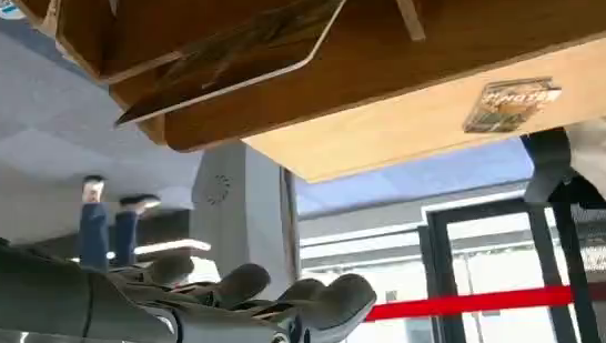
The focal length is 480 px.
Now find how far the point at (183, 223) is from the point at (597, 301). Measure in m. A rough figure will do. Return JSON.
Answer:
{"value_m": 2.5}
Now find how far the point at (400, 222) is from the point at (158, 205). Measure in m. A rough figure will do. Return JSON.
Answer:
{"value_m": 1.6}
If I drew a straight line from the thin printed card near (238, 56) to the point at (464, 308), how long would it be (m)? A rough figure will do. Return JSON.
Answer:
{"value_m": 1.4}
